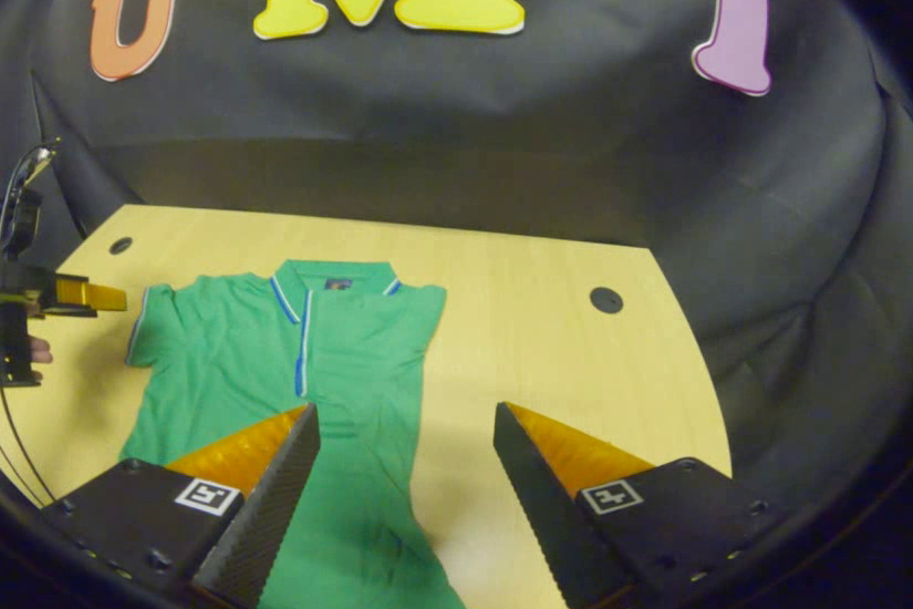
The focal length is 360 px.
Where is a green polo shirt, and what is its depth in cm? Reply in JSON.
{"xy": [252, 344], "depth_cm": 37.4}
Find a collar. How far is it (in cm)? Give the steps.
Location: (301, 278)
Edges: (275, 297), (385, 263)
Apparent size = sqrt((385 - 275)^2 + (297 - 263)^2) = 115 px
Real size: about 16.0 cm
Depth = focal length * real size / apparent size = 360 * 16.0 / 115 = 50.1 cm
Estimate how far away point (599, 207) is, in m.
0.491
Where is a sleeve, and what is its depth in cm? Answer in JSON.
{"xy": [164, 328], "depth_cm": 38.0}
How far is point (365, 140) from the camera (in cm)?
44.9
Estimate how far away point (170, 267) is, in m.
0.483
